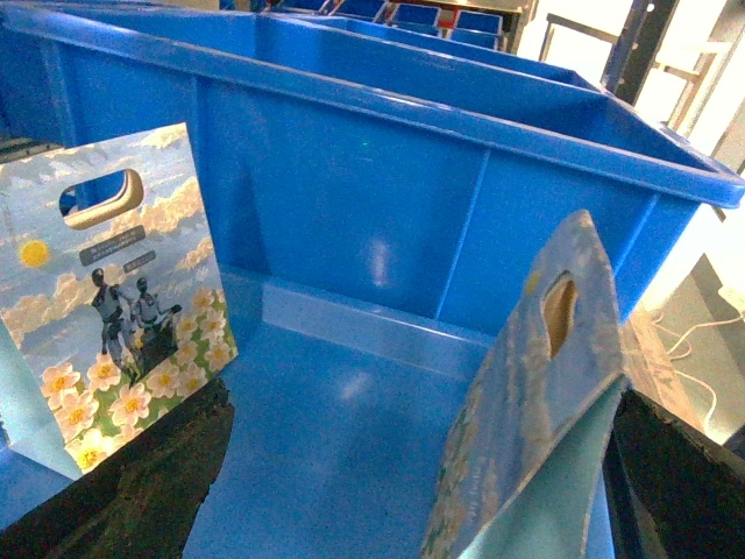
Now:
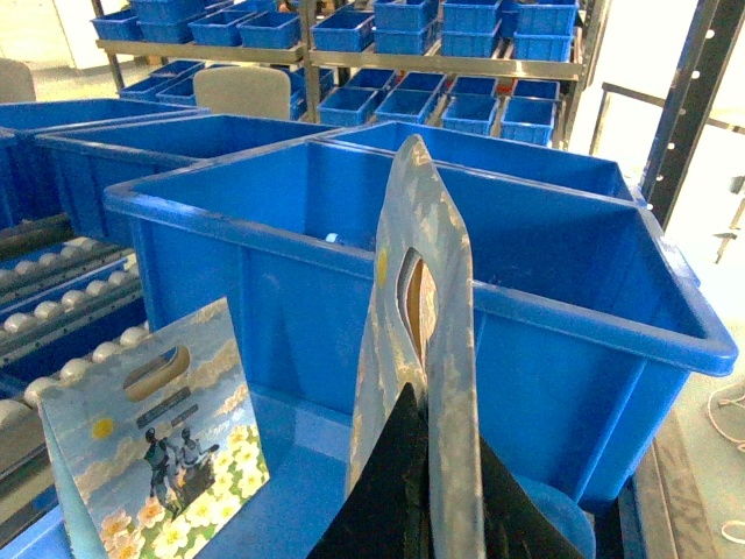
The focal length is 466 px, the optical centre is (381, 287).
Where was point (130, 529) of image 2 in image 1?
[80, 388]
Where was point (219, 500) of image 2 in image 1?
[183, 370]
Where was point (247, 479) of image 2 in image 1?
[213, 351]
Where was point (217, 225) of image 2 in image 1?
[162, 48]
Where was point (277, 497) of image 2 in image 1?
[251, 374]
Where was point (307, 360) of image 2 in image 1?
[277, 223]
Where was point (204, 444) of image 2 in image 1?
[164, 302]
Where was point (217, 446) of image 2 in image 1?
[179, 307]
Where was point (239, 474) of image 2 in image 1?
[204, 344]
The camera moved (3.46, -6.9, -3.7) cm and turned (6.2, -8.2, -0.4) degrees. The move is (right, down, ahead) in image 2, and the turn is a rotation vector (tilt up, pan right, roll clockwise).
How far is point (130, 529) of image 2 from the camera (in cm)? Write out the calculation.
In image 1: (80, 388)
Lens distortion: small
With the camera's turn undone = (80, 388) rotated by (-6.2, 8.2, 0.4) degrees = (159, 430)
Shift in y = 430 - 529 = -99 px
Pixels from centre = 430 - 287 = 143 px
Depth = (focal length * move down - pixels from centre * move ahead) / shift = (466 * (-6.9) - 143 * (-3.7)) / (-99) = (-3215.4 - (-529.1)) / (-99) = -2686.3 / (-99) = 27.1 cm
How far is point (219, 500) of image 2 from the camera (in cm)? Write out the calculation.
In image 1: (183, 370)
Lens distortion: small
With the camera's turn undone = (183, 370) rotated by (-6.2, 8.2, 0.4) degrees = (253, 417)
Shift in y = 417 - 500 = -83 px
Pixels from centre = 417 - 287 = 130 px
Depth = (focal length * move down - pixels from centre * move ahead) / shift = (466 * (-6.9) - 130 * (-3.7)) / (-83) = (-3215.4 - (-481)) / (-83) = -2734.4 / (-83) = 32.9 cm
